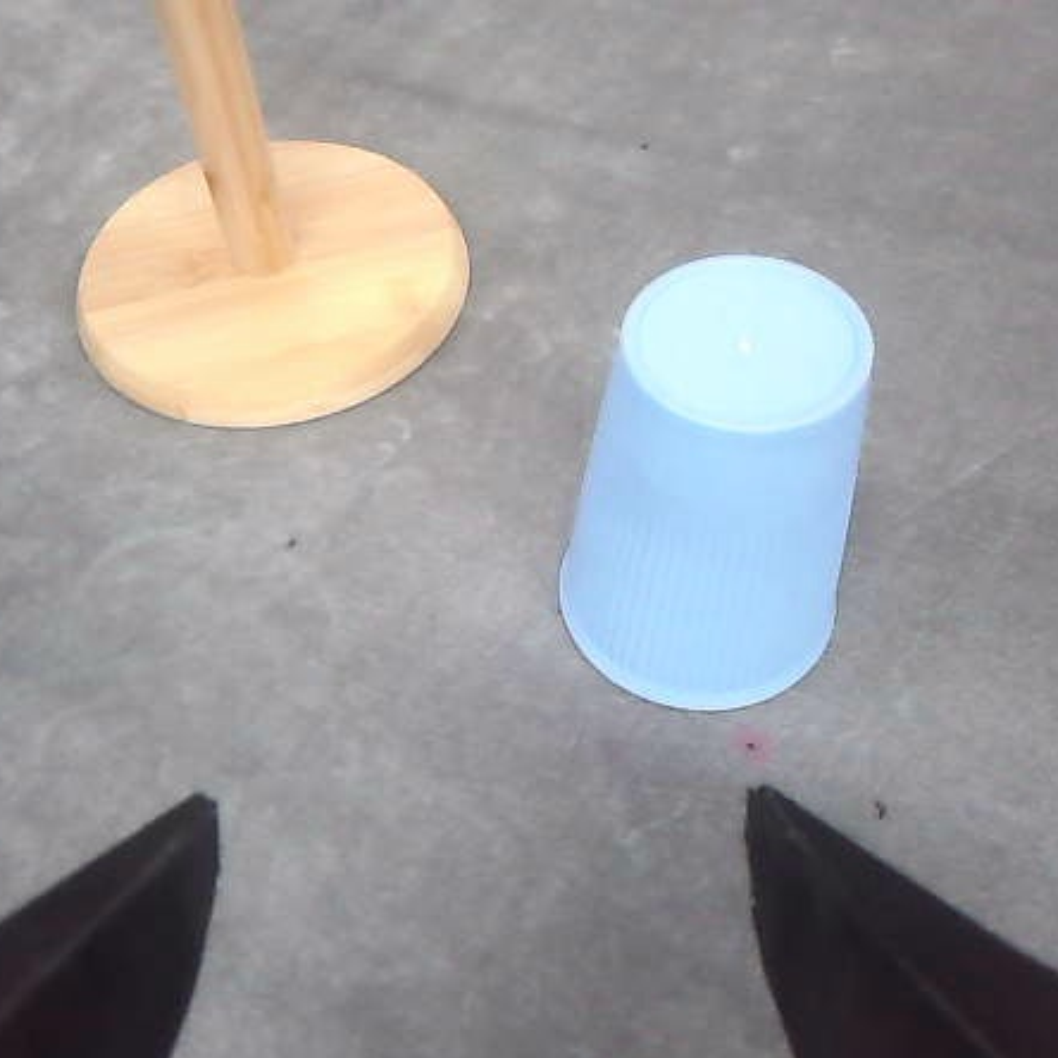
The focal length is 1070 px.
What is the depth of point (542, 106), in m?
0.48
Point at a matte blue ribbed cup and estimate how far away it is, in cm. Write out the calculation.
Position in the image: (701, 570)
Edges: (671, 703), (779, 261)
Span in pixels = sqrt((779 - 671)**2 + (703 - 261)**2) = 455 px
Actual span ~ 12.4 cm
Distance = focal length * actual span / span in pixels = 1070 * 12.4 / 455 = 29.2 cm
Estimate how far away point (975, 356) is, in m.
0.38
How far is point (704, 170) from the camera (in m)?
0.45
